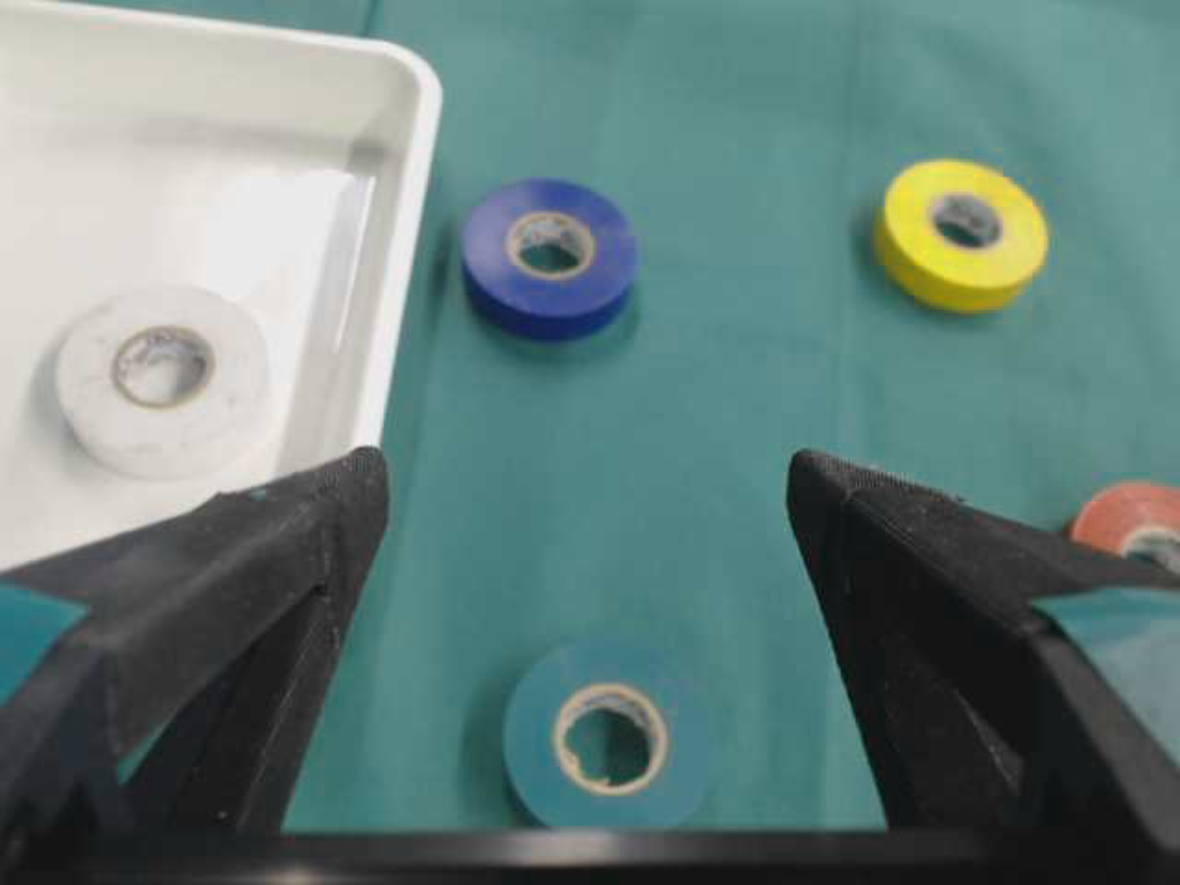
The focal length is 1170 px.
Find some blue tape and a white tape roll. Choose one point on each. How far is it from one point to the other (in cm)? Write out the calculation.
Blue tape: at (546, 305), depth: about 47.6 cm
White tape roll: at (161, 369), depth: about 45.3 cm
Gap across the image: about 15.1 cm
Depth gap = 47.6 - 45.3 = 2.3 cm
Distance = sqrt(gap across the image^2 + depth gap^2) = sqrt(15.1^2 + 2.3^2) = 15.3 cm
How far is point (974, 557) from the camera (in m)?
0.112
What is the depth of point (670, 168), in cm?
54.6
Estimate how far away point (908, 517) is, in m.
0.125
